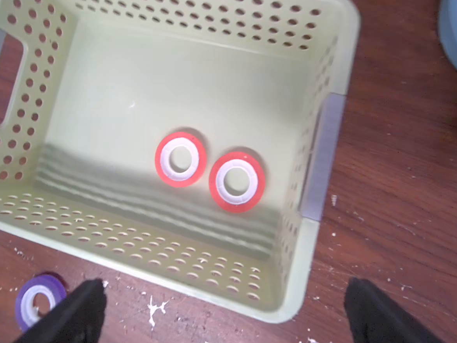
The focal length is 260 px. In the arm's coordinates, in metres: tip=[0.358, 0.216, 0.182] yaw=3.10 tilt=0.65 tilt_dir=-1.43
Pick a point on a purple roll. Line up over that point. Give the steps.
Purple roll: pixel (45, 285)
Going straight down, the gripper lands at: (235, 233)
Gap right in the image: about -0.201 m
Gap up in the image: about -0.056 m
Image right, in the arm's axes = (cos(yaw), sin(yaw)) = (cos(3.10), sin(3.10)) = (-0.999, 0.042)
Image up, in the arm's axes = (-sin(yaw), cos(yaw)) = (-0.042, -0.999)
Move = gap right * image right + gap up * image up = -0.201 * (-0.999, 0.042) + (-0.056) * (-0.042, -0.999) = (0.203, 0.048) m
Goal = tip + move = (0.358, 0.216) + (0.203, 0.048) = (0.561, 0.264) m
Length of the move = sqrt(0.203^2 + 0.048^2) = 0.209 m
Already lined up (within 0.02 m)? 0.209 >= 0.02, so no
